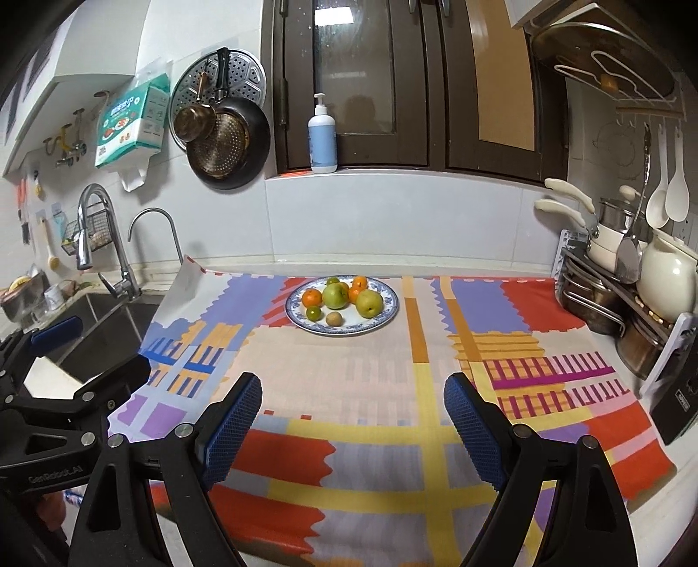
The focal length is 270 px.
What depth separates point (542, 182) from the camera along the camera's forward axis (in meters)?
0.521

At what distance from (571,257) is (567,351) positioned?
0.771 ft

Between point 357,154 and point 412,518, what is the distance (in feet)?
2.177

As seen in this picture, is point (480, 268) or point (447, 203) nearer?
point (447, 203)

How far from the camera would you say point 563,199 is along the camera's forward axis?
0.473 metres

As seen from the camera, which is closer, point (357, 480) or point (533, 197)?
point (357, 480)

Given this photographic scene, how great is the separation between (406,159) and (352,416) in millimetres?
543

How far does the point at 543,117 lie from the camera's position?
0.432 metres

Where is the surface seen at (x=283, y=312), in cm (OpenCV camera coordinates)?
(-13.7, 2.5, 51.8)

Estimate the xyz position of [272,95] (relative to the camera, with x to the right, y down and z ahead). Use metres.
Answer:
(-0.191, -0.486, 0.484)

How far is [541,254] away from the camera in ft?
1.814

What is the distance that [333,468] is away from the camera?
0.802 ft

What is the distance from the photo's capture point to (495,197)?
1.662ft

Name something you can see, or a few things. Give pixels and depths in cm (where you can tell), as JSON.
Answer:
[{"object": "colourful patterned cloth", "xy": [349, 371], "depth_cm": 37.8}, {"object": "blue-rimmed plate", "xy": [391, 312], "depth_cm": 48.6}, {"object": "white jug", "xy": [668, 275]}, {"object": "brown kiwi", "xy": [335, 319], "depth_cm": 46.3}]

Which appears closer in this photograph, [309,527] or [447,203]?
[309,527]

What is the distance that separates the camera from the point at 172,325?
484 mm

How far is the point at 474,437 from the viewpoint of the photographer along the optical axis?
0.259ft

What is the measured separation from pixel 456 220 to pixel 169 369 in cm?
64.2
